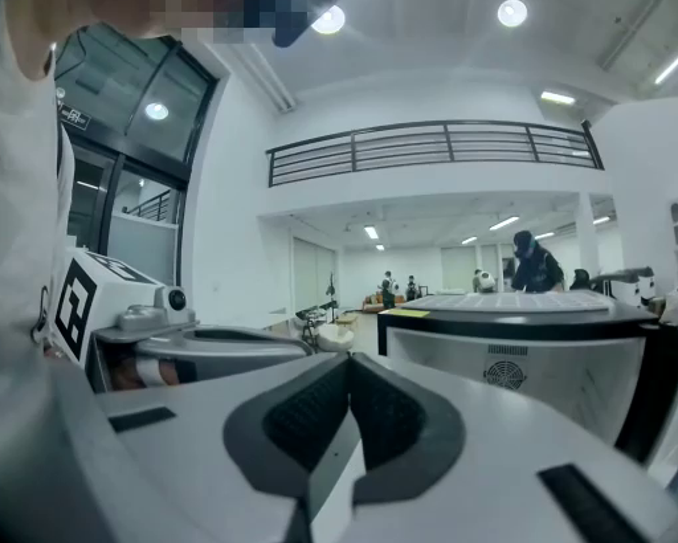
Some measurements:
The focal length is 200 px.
The camera's distance to the surface at [380, 245] comes out to 6.56 m.
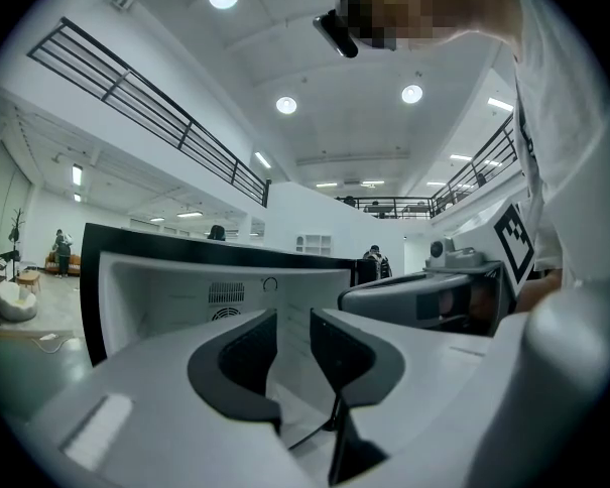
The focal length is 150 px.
The camera's distance to the surface at [363, 222] comes out to 3.99 m.
